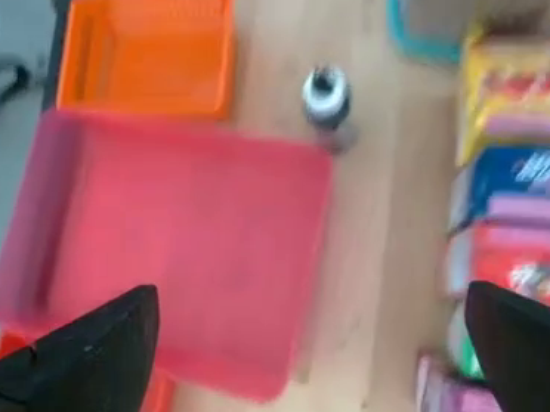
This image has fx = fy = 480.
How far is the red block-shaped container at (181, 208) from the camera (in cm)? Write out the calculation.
Physical size ≈ 25.7 cm
Edge pixels: (19, 199), (315, 281)
Size in the image = √((315 − 19)² + (281 − 199)²) = 307 px
Depth = focal length × physical size ÷ size in the image = 480 × 25.7 ÷ 307 = 40.2 cm
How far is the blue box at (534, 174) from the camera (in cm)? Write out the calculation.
Physical size ≈ 4.2 cm
Edge pixels: (534, 146), (534, 225)
Size in the image = 225 − 146 = 79 px
Depth = focal length × physical size ÷ size in the image = 480 × 4.2 ÷ 79 = 25.5 cm
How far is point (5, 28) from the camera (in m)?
1.557
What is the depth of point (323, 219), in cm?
39.4
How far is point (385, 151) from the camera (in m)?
0.399
